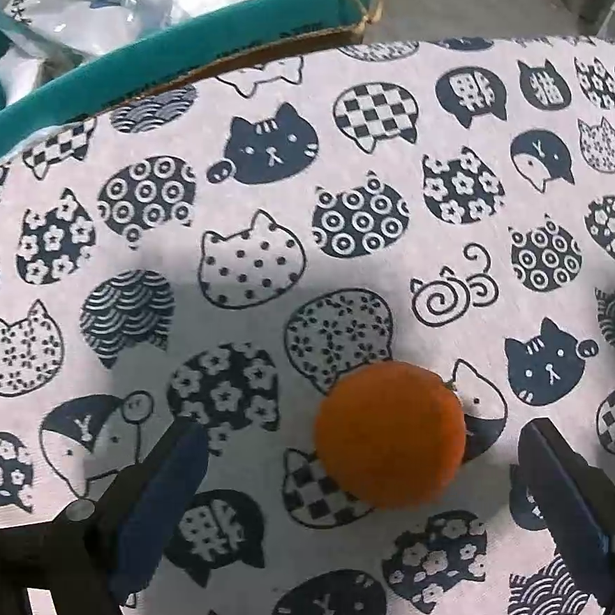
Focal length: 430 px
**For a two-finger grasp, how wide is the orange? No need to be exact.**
2 in

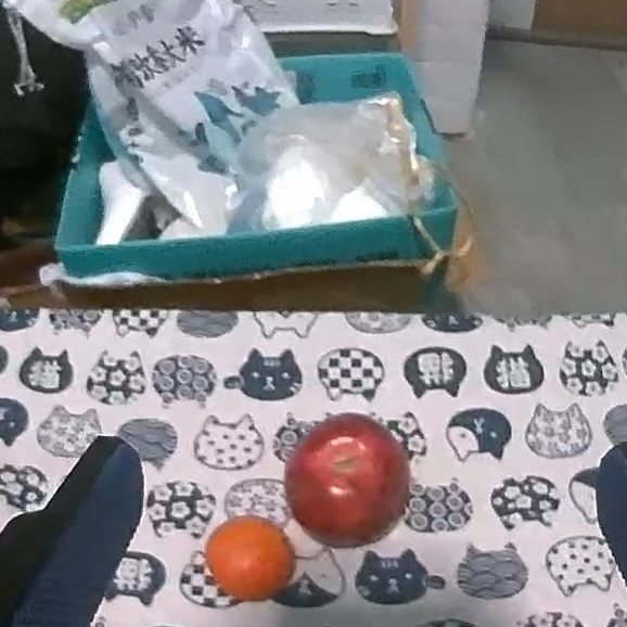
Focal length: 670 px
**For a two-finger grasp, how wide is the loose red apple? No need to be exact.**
3 in

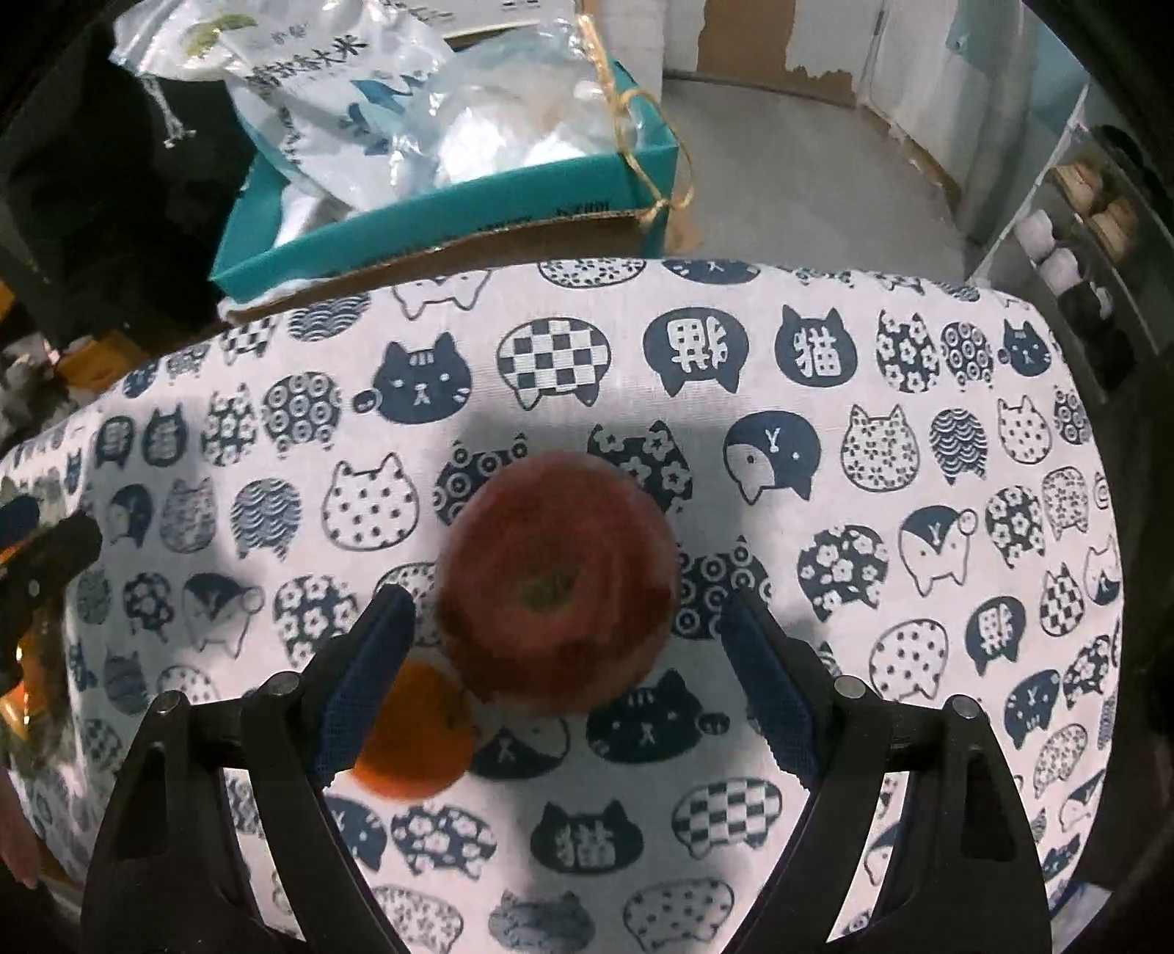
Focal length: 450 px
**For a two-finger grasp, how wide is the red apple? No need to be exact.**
2 in

